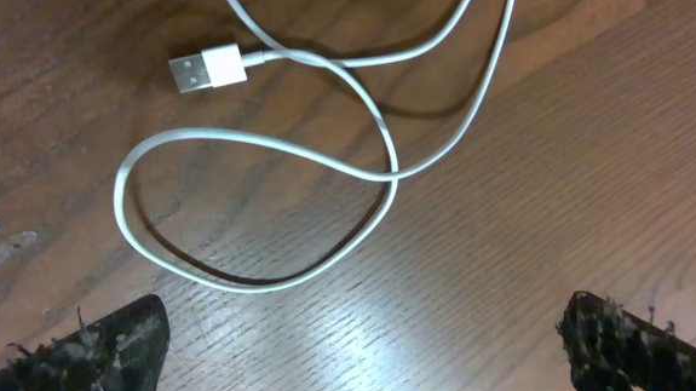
Input: What's the camera's distance to point (286,32) in metres? Leave out the unit.
Output: 0.153
Input: Find the distance between point (56,363) and the camera. Report lengths in metres. Leave out the unit.
Output: 0.067
Input: closer one? point (616,345) / point (683,142)
Output: point (616,345)
